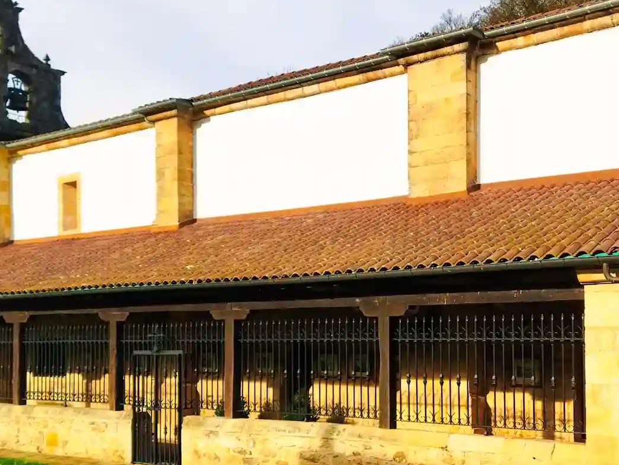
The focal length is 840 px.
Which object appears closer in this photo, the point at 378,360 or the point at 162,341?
the point at 378,360

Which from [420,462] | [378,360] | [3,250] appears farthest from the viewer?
[3,250]

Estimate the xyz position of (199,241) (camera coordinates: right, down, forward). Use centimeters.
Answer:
(-200, 18, 1561)

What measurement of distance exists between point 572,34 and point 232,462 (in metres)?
7.97

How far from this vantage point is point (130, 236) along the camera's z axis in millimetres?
18081

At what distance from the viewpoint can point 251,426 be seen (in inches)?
459

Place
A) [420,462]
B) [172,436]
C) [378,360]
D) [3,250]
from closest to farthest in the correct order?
[420,462] < [378,360] < [172,436] < [3,250]

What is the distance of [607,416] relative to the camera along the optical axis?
838cm

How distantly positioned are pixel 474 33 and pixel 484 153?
1.85m

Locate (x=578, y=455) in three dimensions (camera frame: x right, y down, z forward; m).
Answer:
(2.86, 2.36, 8.61)

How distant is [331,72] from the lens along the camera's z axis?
1554 centimetres

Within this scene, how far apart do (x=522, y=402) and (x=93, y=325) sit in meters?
8.84

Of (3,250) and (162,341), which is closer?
(162,341)

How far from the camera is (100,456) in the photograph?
525 inches

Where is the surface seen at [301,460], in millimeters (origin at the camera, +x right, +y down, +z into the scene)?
(-104, 3002, 10888)

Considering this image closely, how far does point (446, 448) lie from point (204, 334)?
6022 millimetres

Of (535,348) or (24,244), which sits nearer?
(535,348)

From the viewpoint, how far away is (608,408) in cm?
838

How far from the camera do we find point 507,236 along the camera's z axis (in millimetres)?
10138

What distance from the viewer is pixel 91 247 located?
17997mm

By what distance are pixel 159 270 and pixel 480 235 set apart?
5731 millimetres

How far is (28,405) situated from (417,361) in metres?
7.06

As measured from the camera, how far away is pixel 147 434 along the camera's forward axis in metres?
13.2
